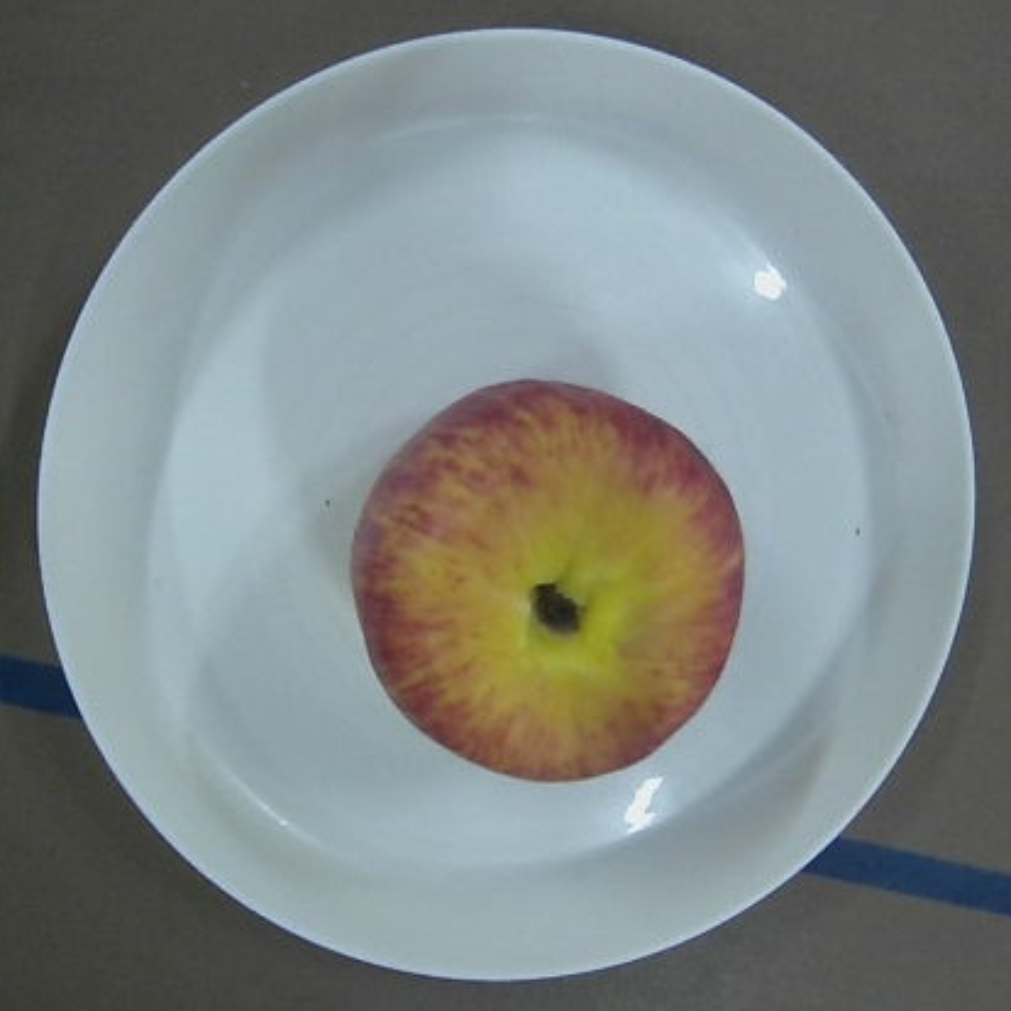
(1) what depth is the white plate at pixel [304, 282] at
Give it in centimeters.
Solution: 22.4 centimeters
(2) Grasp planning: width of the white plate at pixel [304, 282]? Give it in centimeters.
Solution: 18.6 centimeters
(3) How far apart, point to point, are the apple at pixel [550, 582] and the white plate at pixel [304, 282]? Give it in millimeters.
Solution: 85 millimeters
